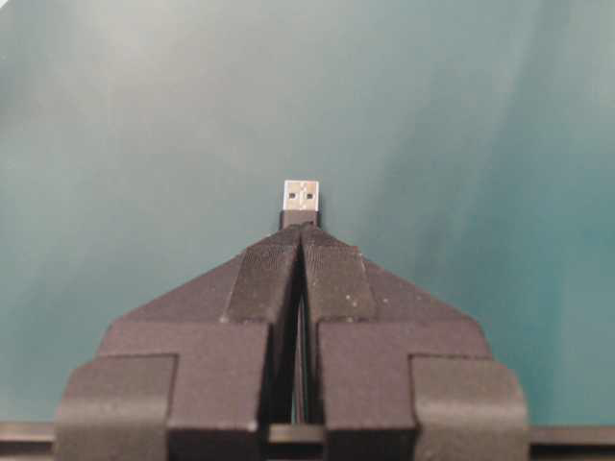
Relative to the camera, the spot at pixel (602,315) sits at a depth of 0.196 metres.
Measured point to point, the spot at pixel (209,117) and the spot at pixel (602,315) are 0.148 metres apart.
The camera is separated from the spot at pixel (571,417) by 0.183 metres.
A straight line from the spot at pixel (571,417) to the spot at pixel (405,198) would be 0.086 metres long.
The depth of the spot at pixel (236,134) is 0.223 metres.
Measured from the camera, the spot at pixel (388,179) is 0.218 metres away.
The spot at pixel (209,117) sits 0.225 metres from the camera.
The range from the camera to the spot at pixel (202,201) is 0.216 metres.
